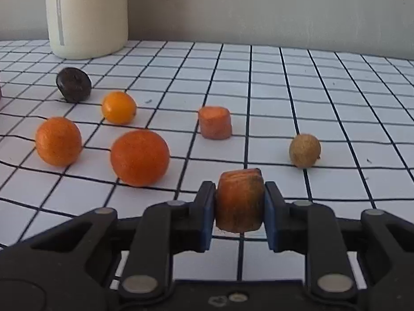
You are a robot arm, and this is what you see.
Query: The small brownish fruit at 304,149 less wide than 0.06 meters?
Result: yes
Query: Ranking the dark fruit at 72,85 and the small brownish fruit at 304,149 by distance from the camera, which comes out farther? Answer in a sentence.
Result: Of the dark fruit at 72,85 and the small brownish fruit at 304,149, the more remote from the camera is the dark fruit.
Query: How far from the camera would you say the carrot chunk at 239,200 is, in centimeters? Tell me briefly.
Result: The depth of the carrot chunk at 239,200 is 12.4 centimeters.
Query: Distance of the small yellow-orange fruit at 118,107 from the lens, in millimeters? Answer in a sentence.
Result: The small yellow-orange fruit at 118,107 sits 295 millimeters from the camera.
